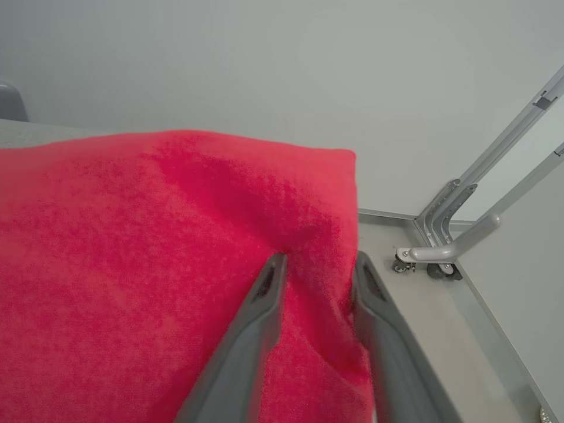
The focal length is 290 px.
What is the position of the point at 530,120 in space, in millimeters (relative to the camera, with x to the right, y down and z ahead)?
(553, -207, 598)

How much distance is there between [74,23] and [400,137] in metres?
0.576

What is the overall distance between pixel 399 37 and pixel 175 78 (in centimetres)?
37.0

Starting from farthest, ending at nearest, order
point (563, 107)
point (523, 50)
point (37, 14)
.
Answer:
point (563, 107)
point (523, 50)
point (37, 14)

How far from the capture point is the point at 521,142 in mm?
648

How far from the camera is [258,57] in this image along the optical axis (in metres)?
0.486

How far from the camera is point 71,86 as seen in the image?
1.625 feet

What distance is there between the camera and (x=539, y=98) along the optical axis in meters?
0.566

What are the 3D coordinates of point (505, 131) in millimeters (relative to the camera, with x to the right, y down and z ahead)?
(509, -185, 619)

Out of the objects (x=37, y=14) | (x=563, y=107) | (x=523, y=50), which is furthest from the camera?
(x=563, y=107)

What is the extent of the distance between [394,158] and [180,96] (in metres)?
0.455

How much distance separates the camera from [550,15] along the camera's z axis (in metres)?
0.457

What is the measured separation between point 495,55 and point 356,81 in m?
0.261

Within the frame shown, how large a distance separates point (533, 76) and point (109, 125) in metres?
0.807

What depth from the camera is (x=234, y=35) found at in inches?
18.17

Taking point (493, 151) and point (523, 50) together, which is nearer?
point (523, 50)

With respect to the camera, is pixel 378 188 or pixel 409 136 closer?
pixel 409 136

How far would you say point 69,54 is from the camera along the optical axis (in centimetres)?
46.4

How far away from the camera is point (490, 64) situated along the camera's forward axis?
1.685 ft

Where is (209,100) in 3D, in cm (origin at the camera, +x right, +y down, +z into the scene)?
(-12.4, -19.1, 52.9)

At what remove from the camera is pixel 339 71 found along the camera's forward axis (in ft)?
1.671

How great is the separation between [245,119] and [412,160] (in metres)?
0.390

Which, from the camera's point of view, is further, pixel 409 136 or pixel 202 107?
pixel 409 136
